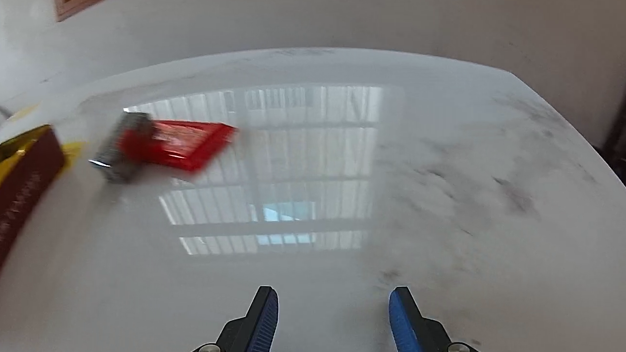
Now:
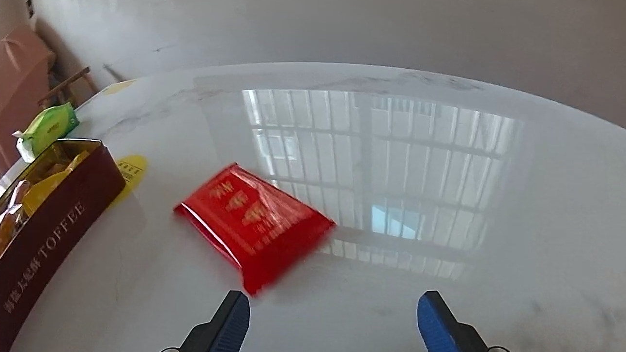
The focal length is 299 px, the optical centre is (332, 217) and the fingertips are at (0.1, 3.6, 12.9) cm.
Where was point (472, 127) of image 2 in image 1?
[341, 103]
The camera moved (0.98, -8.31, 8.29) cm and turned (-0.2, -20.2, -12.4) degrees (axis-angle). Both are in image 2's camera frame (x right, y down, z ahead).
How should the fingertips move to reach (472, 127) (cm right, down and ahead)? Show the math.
Same point in image 1: (341, 103)
Lens distortion: too large to triangulate
Depth by eye ≈ 25.3 cm
Right of the camera ≈ 13.3 cm
Down from the camera ≈ -8.6 cm
Offset = (right, down, depth) - fingertips = (13.3, -8.6, 25.3) - (0.1, 3.6, 12.9) = (13.2, -12.2, 12.4) cm
Between the fingers? no
